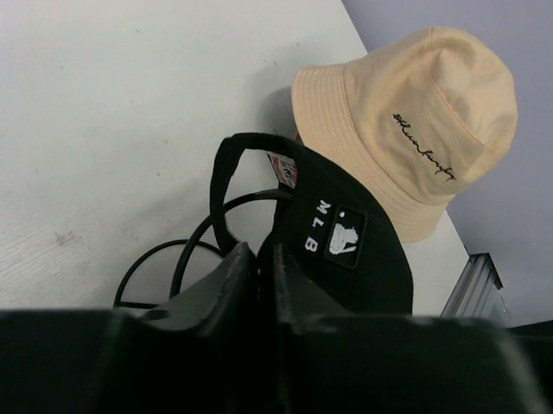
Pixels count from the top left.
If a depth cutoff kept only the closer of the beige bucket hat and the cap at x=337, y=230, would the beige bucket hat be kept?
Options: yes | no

no

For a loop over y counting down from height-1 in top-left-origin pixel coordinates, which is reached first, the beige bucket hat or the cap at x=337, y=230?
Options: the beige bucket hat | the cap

the cap

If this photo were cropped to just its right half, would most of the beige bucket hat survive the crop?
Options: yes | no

yes

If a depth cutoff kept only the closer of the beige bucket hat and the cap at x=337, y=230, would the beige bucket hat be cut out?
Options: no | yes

yes

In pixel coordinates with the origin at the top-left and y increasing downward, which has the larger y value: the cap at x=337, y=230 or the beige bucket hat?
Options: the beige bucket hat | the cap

the cap

